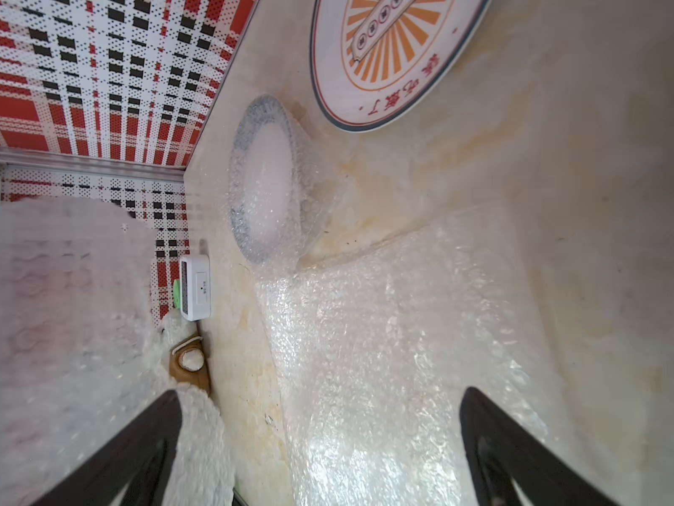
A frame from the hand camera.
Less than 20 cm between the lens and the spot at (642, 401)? Yes
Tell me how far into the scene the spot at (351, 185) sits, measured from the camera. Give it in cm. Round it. 26 cm
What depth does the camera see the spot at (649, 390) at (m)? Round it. 0.13 m
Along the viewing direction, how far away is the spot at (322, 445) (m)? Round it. 0.30 m
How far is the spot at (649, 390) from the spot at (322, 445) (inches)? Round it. 10 in
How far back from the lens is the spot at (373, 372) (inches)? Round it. 10 in
